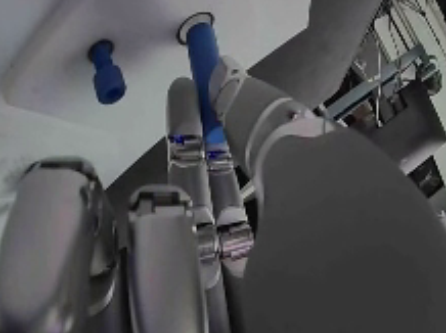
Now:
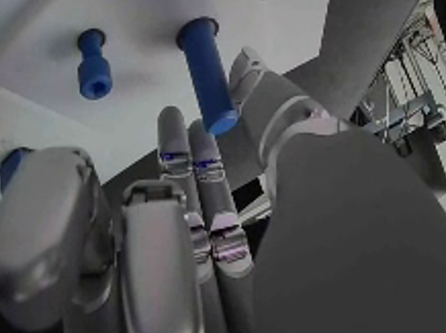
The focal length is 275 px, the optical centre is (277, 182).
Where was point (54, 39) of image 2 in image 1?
[66, 57]
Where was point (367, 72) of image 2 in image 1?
[356, 35]
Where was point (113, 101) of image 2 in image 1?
[127, 101]
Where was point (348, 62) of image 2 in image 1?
[337, 28]
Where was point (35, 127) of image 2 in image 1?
[54, 139]
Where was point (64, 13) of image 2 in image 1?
[75, 31]
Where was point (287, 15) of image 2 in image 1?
out of view
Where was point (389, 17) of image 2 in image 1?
out of view
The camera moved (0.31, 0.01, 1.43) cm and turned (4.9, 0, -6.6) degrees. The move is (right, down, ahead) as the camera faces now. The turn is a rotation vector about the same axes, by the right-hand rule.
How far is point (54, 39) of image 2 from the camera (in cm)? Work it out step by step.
In image 1: (66, 57)
Lens distortion: too large to triangulate
Depth ~ 8.1 cm
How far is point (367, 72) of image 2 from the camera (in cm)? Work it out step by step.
In image 1: (356, 35)
Lens distortion: too large to triangulate
Depth ~ 34.7 cm
